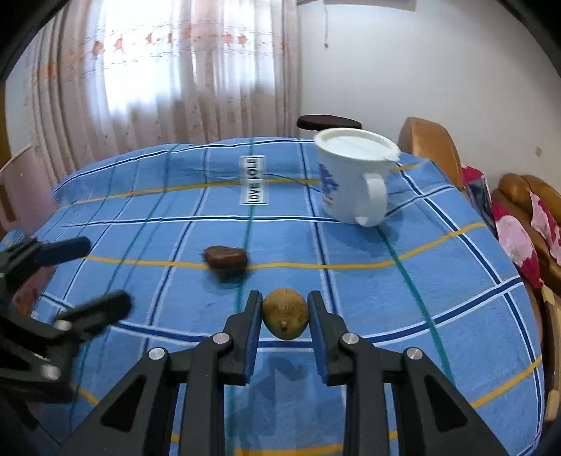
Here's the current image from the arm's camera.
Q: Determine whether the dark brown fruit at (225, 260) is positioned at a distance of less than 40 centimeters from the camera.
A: Yes.
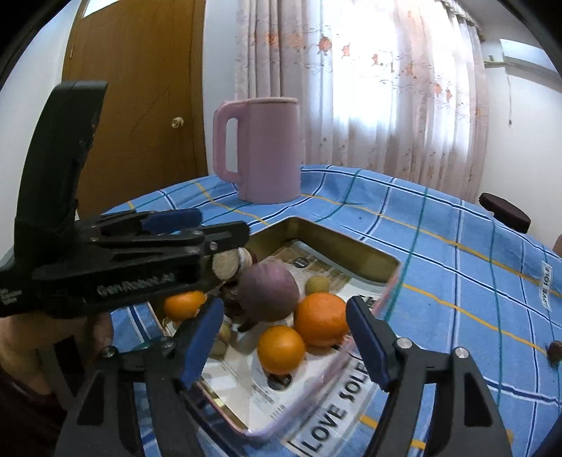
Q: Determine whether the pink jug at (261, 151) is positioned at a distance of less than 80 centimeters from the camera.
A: Yes.
